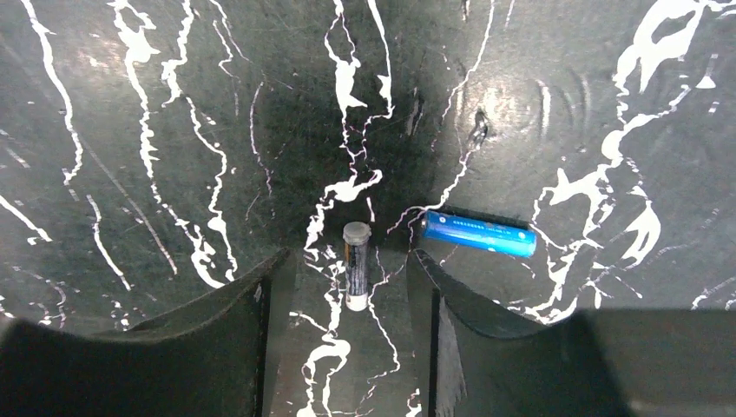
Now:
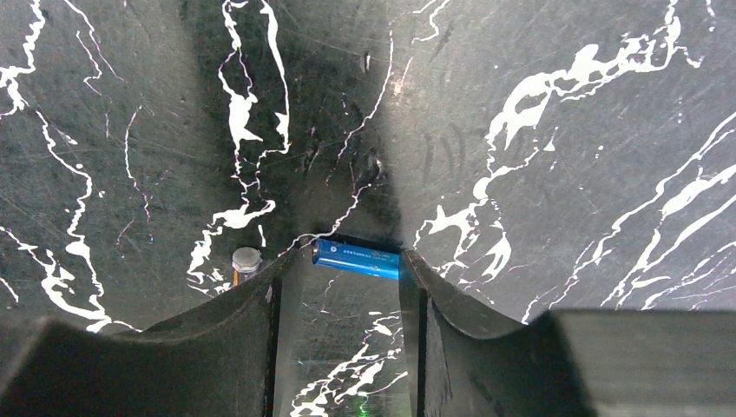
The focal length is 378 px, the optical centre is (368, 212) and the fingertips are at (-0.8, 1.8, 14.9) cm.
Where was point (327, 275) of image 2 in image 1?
[439, 254]
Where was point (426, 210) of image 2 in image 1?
[545, 175]
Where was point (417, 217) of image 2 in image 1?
[534, 184]
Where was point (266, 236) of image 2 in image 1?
[374, 210]
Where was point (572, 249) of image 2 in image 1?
out of view
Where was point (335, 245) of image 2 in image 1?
[444, 216]
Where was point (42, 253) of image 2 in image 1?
[192, 228]
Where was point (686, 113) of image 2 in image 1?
out of view
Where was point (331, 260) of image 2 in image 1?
[442, 234]
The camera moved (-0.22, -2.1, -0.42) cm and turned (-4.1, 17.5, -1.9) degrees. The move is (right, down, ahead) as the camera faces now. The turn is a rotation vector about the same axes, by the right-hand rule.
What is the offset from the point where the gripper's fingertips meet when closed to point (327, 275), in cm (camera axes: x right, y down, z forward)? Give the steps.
In image 1: (439, 254)
Lens distortion: small
Without the rotation = (439, 254) rotated by (4.1, -17.5, 1.9) degrees = (321, 227)
Disparity in y = 227 - 275 = -48 px
Pixels from centre = 227 - 212 = 15 px
Depth = (focal length · move down - pixels from centre · move ahead) / disparity = (378 · (-2.1) - 15 · (-0.42)) / (-48) = (-793.8 - (-6.3)) / (-48) = -787.5 / (-48) = 16.4 cm
Right of the camera = (x - centre x) · depth / focal length = (327 - 368) · 16.4 / 378 = -1.8 cm
Down from the camera = (y - centre y) · depth / focal length = (275 - 212) · 16.4 / 378 = 2.7 cm
From the fingertips = (right, down, depth) - fingertips = (-1.8, 2.7, 16.4) - (-0.8, 1.8, 14.9) = (-1.0, 0.9, 1.5) cm
Would closing now pinch that exact spot? maybe
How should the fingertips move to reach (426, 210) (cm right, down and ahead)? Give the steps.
In image 1: (545, 175)
Lens distortion: small
Without the rotation = (545, 175) rotated by (4.1, -17.5, 1.9) degrees = (421, 155)
Disparity in y = 155 - 210 = -55 px
Pixels from centre = 155 - 212 = -57 px
Depth = (focal length · move down - pixels from centre · move ahead) / disparity = (378 · (-2.1) - (-57) · (-0.42)) / (-55) = (-793.8 - 23.94) / (-55) = -817.74 / (-55) = 14.9 cm
Right of the camera = (x - centre x) · depth / focal length = (426 - 368) · 14.9 / 378 = 2.3 cm
Down from the camera = (y - centre y) · depth / focal length = (210 - 212) · 14.9 / 378 = -0.1 cm
From the fingertips = (right, down, depth) - fingertips = (2.3, -0.1, 14.9) - (-0.8, 1.8, 14.9) = (3.1, -1.9, 0.0) cm
Would closing now pinch that exact spot? maybe
